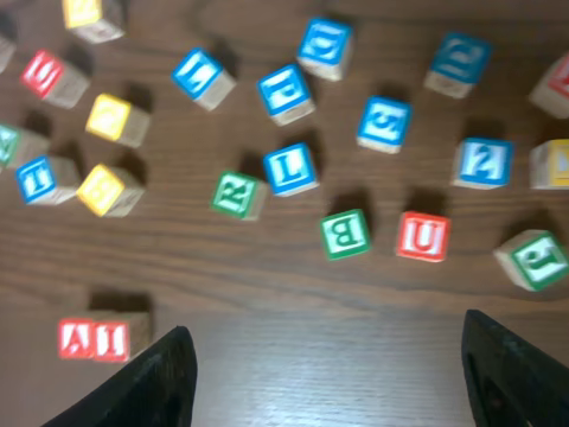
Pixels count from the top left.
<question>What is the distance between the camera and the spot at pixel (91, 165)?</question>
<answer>349 mm</answer>
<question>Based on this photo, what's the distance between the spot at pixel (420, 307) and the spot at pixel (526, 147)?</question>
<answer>143 mm</answer>
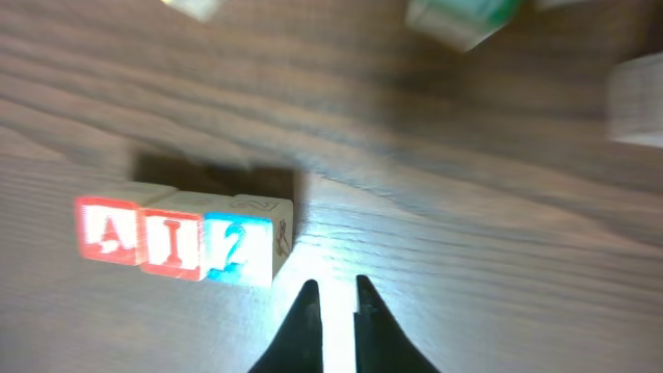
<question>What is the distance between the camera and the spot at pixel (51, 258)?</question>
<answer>189 mm</answer>
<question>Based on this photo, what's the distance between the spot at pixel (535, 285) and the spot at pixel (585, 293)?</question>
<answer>20 mm</answer>
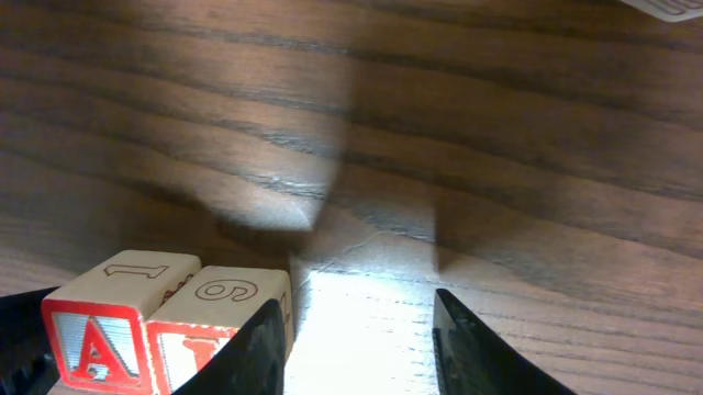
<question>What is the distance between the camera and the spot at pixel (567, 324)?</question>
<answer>106 mm</answer>
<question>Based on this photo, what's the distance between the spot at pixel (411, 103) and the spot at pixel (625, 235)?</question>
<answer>69 mm</answer>
